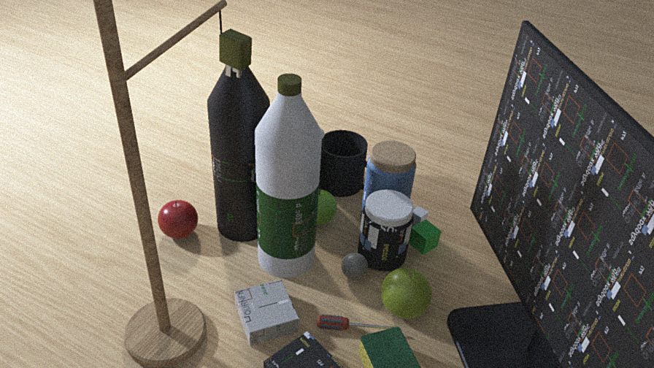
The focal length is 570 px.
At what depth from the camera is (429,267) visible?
89.7cm

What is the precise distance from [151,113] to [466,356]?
2.614ft

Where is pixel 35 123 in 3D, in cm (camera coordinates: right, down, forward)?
(-58.1, -12.0, 114.3)

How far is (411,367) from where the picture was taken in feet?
2.33

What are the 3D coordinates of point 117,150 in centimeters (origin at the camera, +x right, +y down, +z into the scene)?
(-39.7, -6.3, 108.9)

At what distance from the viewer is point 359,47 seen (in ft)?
4.91

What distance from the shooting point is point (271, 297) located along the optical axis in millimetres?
795

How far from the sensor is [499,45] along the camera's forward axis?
1558mm

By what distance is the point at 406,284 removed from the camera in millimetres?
782

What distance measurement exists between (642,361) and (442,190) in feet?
1.78

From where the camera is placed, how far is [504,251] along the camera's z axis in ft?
2.61

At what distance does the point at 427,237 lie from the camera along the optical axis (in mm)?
900

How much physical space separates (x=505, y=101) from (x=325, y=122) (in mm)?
503

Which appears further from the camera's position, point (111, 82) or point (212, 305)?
point (212, 305)

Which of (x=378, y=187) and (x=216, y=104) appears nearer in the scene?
(x=216, y=104)

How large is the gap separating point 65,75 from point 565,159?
1.10 meters

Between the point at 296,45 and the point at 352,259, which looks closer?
the point at 352,259
